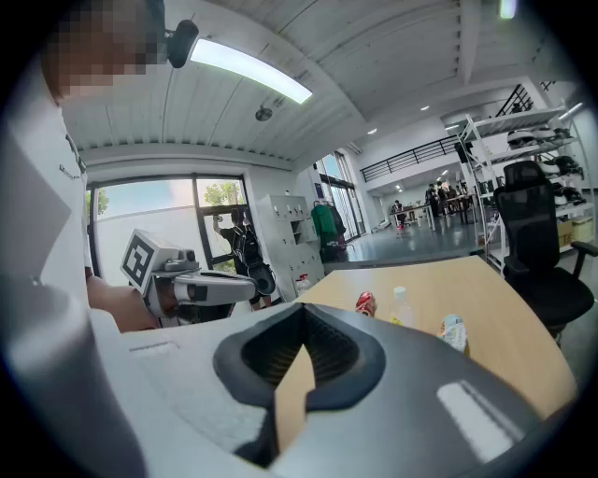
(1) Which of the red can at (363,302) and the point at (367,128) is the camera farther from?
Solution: point at (367,128)
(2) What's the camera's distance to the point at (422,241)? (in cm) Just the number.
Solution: 253.3
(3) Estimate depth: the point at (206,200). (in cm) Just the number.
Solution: 214.9
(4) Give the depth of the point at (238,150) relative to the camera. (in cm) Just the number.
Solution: 216.8
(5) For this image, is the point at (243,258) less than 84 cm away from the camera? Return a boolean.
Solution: false
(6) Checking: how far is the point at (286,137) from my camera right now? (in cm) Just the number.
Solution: 221.7
